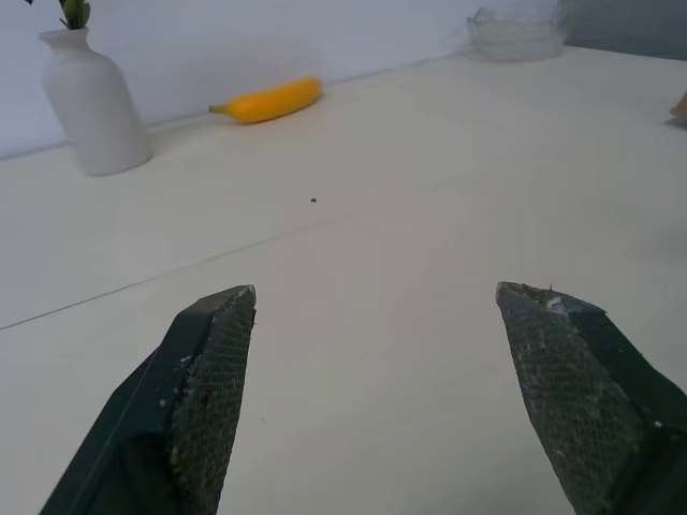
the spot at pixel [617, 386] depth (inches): 2.4
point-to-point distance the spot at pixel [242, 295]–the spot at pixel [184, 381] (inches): 1.4
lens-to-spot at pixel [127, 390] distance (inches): 2.5
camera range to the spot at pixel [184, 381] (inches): 2.5
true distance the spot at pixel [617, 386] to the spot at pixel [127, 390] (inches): 2.9
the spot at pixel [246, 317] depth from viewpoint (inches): 3.9
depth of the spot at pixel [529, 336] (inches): 3.5
